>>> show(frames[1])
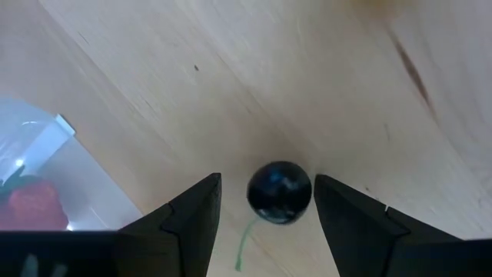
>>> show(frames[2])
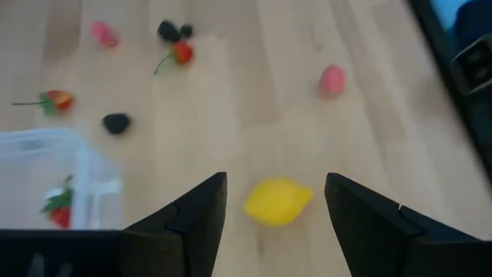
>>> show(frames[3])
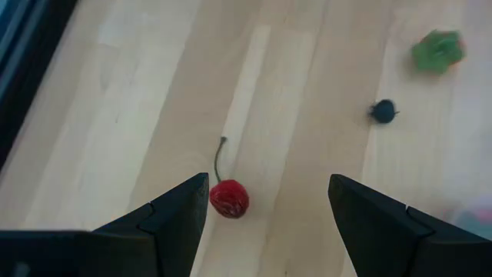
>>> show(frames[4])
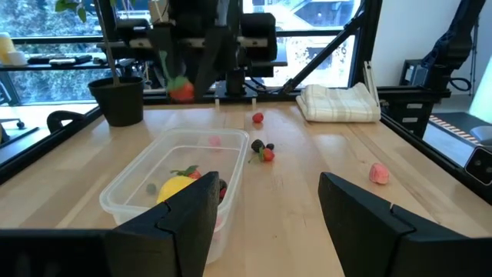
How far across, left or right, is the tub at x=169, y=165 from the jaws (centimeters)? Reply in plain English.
The lateral move that lines the hand up with the tub at x=169, y=165 is 12.5 cm to the left.

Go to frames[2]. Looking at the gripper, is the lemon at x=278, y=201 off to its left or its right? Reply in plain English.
To reach the lemon at x=278, y=201, the hand has to go right.

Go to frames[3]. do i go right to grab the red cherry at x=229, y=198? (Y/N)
N

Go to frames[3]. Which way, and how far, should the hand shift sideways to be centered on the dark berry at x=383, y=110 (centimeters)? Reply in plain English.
The lateral shift required before the jaws line up with the dark berry at x=383, y=110 is 7.5 cm to the right.

